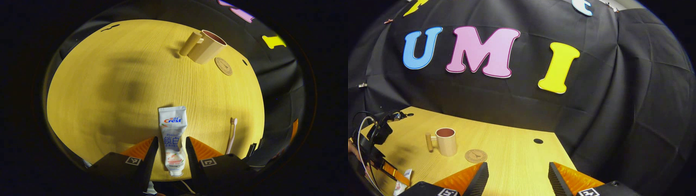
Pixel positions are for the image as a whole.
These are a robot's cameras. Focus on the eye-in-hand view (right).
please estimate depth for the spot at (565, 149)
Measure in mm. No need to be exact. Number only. 740
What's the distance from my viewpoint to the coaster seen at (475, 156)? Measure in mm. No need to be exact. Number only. 394
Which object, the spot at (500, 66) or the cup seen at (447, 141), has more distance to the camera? spot at (500, 66)
